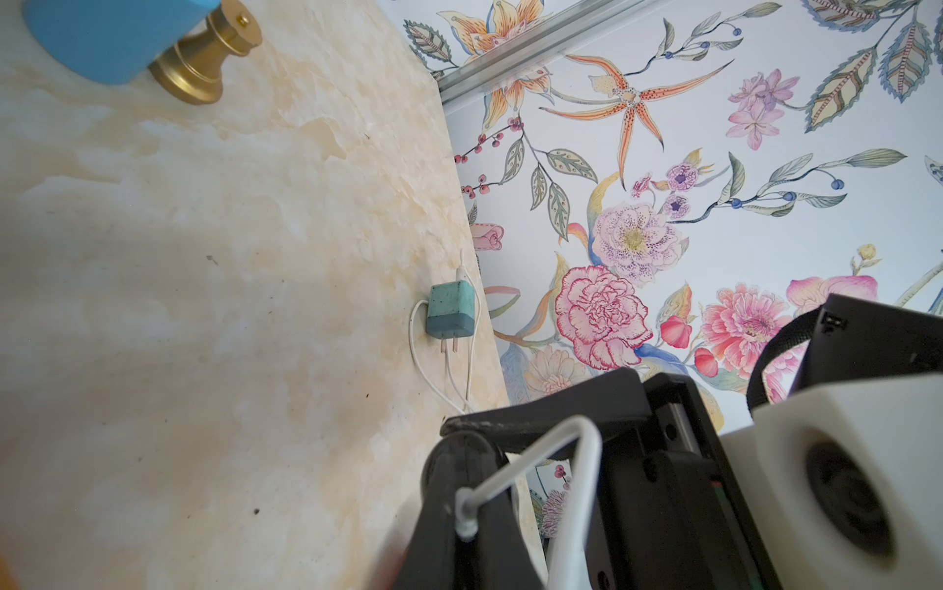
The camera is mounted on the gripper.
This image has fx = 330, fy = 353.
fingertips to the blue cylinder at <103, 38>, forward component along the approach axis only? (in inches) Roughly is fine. 3in
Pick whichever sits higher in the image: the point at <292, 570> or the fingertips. the fingertips
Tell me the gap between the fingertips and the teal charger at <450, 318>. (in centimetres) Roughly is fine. 21cm
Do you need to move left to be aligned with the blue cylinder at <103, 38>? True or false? true
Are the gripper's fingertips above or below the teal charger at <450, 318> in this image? below
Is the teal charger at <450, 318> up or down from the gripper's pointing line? down
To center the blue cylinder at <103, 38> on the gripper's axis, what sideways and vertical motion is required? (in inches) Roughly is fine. left by 5in; up by 4in
